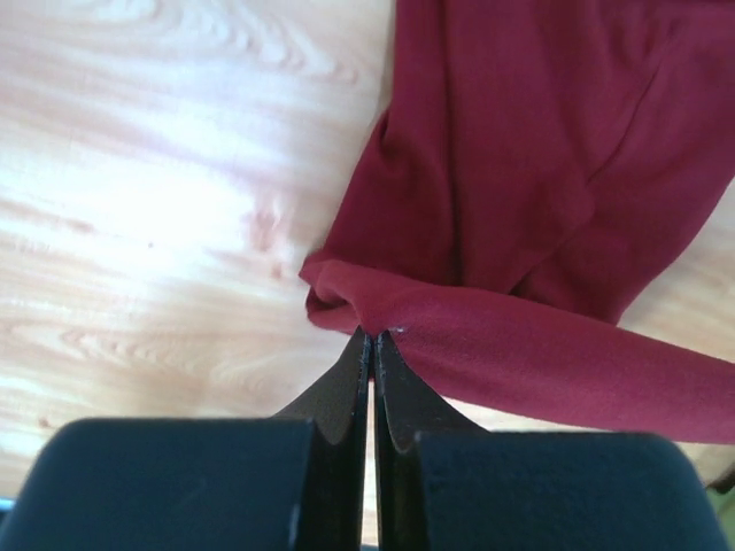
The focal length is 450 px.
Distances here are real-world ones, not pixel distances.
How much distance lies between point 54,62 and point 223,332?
17.5 cm

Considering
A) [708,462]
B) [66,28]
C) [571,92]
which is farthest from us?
[708,462]

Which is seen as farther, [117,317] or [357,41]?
[117,317]

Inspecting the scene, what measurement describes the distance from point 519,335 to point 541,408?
4.4cm

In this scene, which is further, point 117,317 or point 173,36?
point 117,317

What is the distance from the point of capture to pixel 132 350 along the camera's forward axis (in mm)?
300

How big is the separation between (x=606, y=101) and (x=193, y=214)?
0.249 m

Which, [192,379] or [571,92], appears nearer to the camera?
[571,92]

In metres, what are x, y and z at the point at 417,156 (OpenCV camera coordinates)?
(0.024, -0.068, 0.251)

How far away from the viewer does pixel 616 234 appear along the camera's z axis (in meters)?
0.289

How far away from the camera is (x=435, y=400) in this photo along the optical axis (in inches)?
3.42

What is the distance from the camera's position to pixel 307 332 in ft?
1.020

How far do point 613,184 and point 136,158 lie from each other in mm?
283

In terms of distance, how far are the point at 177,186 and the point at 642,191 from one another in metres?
0.282

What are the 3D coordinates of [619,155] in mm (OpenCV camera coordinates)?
(150, -76, 272)

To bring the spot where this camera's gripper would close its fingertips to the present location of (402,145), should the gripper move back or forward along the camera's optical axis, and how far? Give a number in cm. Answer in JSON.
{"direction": "forward", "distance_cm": 10.1}

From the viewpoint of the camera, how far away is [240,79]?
9.19 inches

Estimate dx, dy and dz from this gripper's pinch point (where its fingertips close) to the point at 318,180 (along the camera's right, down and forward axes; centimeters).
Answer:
(-3.2, -7.8, 11.4)

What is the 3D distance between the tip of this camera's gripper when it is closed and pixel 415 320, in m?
0.024

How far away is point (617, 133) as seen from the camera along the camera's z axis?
265 mm

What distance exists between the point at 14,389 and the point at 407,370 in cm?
32.7

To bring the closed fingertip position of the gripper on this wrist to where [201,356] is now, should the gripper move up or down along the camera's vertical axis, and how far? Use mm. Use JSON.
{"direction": "down", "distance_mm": 33}

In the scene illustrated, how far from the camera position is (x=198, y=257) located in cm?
27.6

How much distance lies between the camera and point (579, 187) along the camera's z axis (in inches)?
10.69

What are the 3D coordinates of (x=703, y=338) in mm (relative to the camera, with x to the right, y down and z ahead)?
(267, 48, 360)

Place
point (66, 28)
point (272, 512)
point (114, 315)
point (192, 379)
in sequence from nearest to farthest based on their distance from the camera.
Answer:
point (272, 512) → point (66, 28) → point (114, 315) → point (192, 379)

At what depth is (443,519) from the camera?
0.029m
